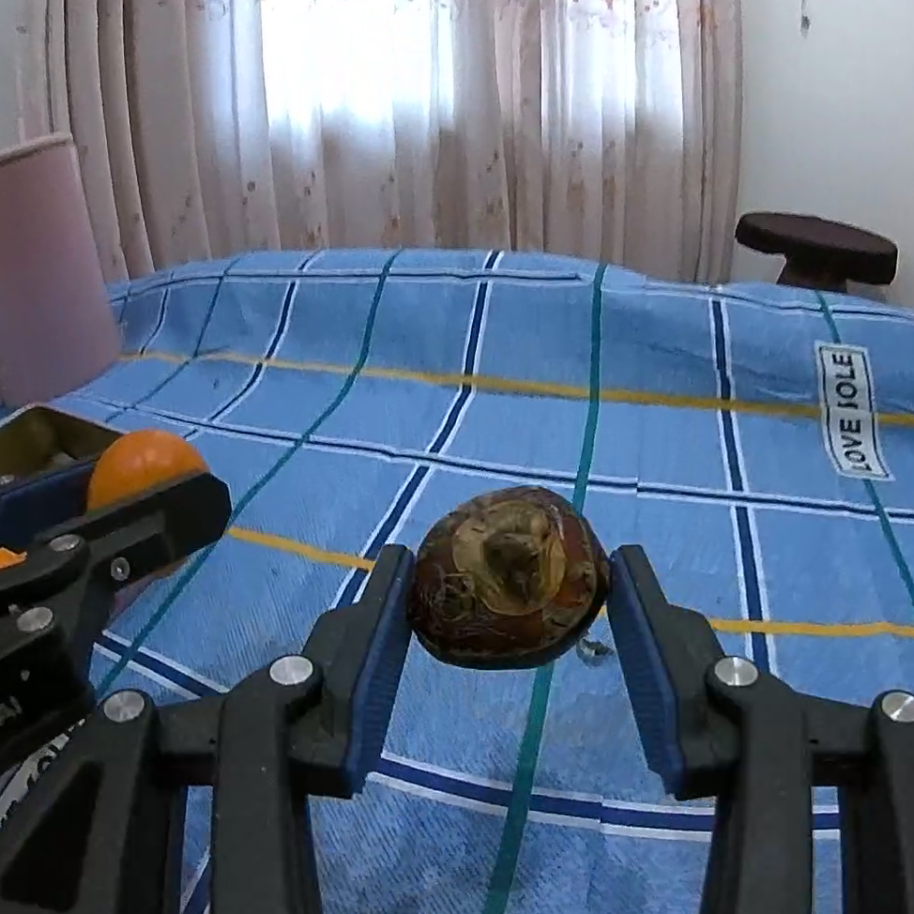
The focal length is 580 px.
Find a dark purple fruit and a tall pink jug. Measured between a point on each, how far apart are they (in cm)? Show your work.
Dark purple fruit: pixel (513, 571), depth ≈ 10.3 cm
Tall pink jug: pixel (44, 237), depth ≈ 33.3 cm
Offset in the image plane ≈ 40.5 cm
Depth offset = 33.3 − 10.3 = 23.0 cm
Total distance = √(offset in the image plane² + depth offset²) = √(40.5² + 23.0²) = 46.6 cm
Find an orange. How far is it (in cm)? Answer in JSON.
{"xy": [138, 462], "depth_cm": 12.6}
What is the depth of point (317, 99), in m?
1.051
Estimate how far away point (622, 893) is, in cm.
11.0
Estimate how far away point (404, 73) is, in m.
1.149
